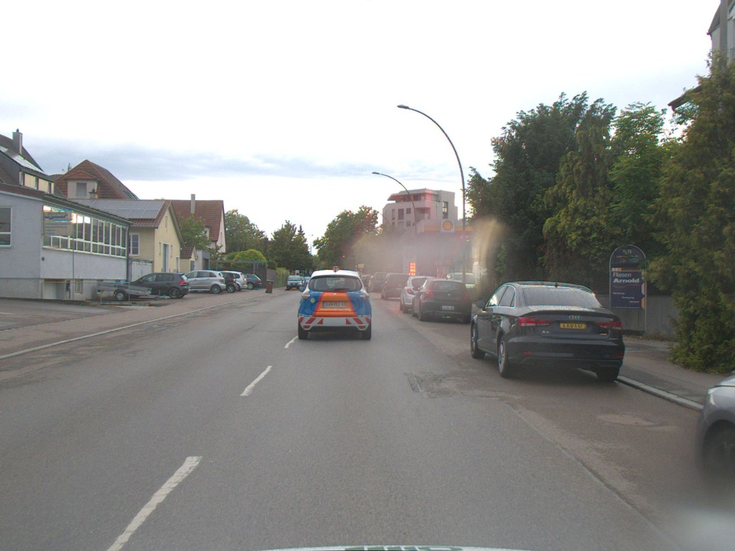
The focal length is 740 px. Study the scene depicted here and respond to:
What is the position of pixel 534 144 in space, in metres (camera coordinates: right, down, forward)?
(5.51, -4.15, 24.56)

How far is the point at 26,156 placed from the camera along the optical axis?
65.1m

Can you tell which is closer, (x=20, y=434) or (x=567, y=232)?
(x=20, y=434)

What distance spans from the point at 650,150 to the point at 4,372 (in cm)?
1641

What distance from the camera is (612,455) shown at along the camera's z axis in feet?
20.5

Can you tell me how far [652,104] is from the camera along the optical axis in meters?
19.1

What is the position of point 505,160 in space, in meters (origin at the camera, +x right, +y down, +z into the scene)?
(4.73, -3.76, 25.42)

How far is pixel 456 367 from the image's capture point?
11971mm

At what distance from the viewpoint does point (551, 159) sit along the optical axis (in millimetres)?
24740

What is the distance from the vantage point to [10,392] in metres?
9.71

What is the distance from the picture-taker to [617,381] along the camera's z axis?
11006 mm

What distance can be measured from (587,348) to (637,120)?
33.6 ft

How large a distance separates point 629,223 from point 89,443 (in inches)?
640

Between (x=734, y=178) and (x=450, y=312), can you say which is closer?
(x=734, y=178)

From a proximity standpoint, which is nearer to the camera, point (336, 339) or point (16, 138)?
point (336, 339)

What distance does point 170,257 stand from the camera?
57.1 meters

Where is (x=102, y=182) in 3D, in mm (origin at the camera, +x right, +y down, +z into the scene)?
(-26293, -8825, 73425)

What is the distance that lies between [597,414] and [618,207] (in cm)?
1262

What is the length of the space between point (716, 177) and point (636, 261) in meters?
11.7

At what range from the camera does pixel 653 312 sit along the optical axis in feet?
68.8

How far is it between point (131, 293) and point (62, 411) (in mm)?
32999

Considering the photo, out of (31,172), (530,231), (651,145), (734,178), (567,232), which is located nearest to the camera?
(734,178)

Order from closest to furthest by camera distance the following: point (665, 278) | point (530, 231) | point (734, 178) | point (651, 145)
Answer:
1. point (734, 178)
2. point (665, 278)
3. point (651, 145)
4. point (530, 231)
